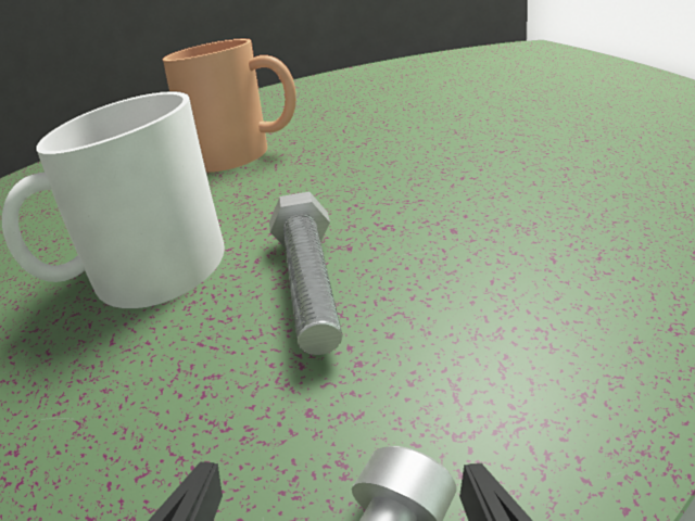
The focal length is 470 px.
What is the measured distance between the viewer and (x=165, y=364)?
0.689ft

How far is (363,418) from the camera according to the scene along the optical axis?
17.8 cm

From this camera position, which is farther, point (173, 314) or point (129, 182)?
point (173, 314)

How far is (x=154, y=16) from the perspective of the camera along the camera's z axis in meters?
0.550

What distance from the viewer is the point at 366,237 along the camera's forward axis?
0.938 ft

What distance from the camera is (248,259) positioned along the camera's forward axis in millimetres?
277

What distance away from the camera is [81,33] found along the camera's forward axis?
1.656ft

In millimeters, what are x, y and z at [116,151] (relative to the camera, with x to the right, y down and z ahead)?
(-109, -51, 197)

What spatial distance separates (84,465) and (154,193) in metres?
0.134

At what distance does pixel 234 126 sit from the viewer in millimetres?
377

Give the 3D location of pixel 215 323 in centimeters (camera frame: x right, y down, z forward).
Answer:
(-6.8, 3.3, 23.1)

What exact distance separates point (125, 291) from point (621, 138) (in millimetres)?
452

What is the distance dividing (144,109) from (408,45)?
661 millimetres

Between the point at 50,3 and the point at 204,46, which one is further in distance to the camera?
the point at 50,3

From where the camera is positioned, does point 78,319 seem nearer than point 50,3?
Yes

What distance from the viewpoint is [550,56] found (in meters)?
0.734

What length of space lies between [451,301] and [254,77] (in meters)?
0.272

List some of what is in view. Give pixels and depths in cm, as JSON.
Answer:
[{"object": "bolt", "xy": [307, 270], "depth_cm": 22.1}, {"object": "mug", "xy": [126, 202], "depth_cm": 21.2}]
